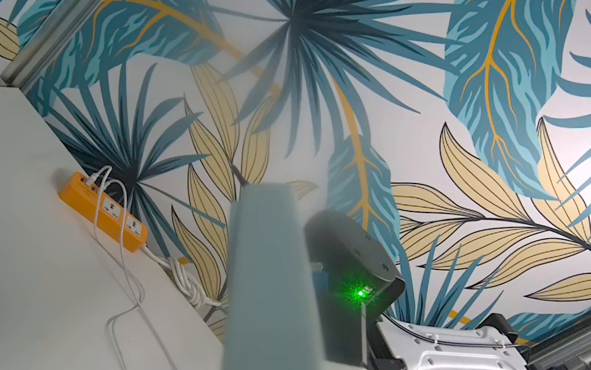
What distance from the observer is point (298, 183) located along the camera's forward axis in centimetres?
73.4

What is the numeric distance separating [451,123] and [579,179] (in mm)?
242

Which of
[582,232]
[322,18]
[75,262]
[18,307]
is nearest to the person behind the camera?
[18,307]

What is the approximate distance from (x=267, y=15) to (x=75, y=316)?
53.9 centimetres

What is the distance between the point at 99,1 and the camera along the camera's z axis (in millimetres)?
691

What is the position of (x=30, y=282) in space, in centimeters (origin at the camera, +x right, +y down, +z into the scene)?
(-33.9, 11.6, 44.6)

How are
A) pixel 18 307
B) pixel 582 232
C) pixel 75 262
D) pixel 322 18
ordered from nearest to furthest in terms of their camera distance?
pixel 18 307 → pixel 75 262 → pixel 322 18 → pixel 582 232

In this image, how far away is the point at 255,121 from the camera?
0.717 meters

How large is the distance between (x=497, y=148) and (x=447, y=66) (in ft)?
0.521

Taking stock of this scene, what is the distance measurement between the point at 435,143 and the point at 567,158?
0.722ft

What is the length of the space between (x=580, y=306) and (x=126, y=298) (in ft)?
2.754

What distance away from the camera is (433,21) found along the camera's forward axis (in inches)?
26.64

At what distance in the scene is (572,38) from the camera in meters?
0.674

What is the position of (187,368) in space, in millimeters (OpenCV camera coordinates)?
(-184, 293, 603)

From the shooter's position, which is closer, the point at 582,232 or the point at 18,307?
the point at 18,307

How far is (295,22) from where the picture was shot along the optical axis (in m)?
0.687

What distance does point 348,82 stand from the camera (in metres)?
0.698

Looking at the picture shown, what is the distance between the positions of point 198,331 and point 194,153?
0.320 meters

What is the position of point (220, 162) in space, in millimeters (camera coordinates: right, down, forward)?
(-146, -36, 733)

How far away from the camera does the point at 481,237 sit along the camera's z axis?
740 millimetres

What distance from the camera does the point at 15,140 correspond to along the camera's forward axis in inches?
23.06

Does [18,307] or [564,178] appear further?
[564,178]
